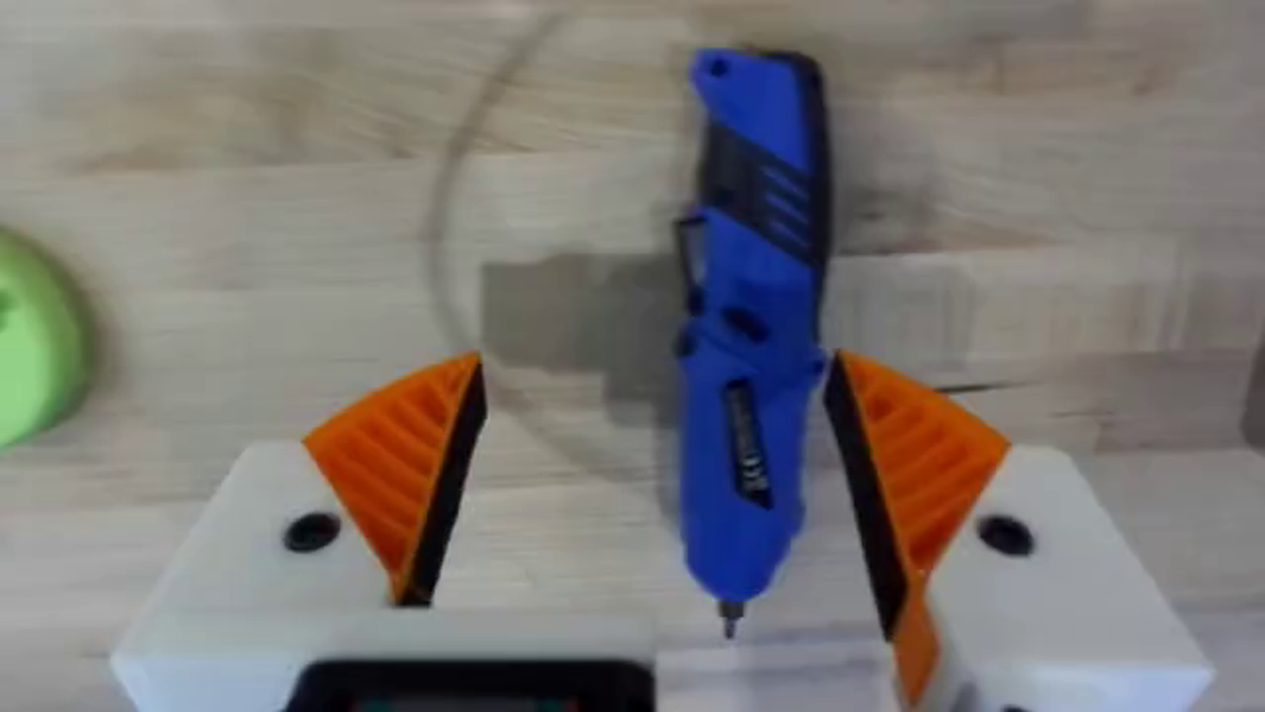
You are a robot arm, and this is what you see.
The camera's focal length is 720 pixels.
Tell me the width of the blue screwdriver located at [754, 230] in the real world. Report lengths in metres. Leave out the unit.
0.049
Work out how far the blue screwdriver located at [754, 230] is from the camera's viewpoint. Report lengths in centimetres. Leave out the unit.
24.1
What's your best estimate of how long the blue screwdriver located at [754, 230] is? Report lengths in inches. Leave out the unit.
7.7
